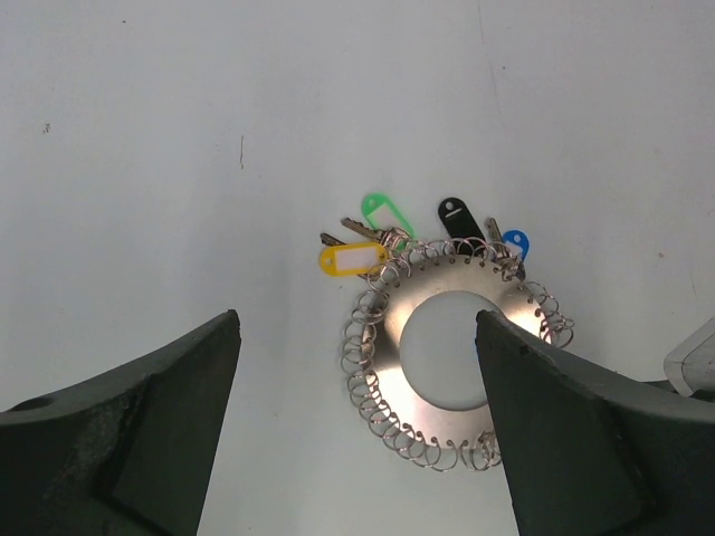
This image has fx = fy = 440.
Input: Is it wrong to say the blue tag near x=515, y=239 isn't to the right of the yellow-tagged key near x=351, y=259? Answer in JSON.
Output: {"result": "yes"}
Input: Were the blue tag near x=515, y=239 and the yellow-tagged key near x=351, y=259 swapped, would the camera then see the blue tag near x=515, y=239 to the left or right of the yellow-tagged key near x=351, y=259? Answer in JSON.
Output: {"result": "left"}
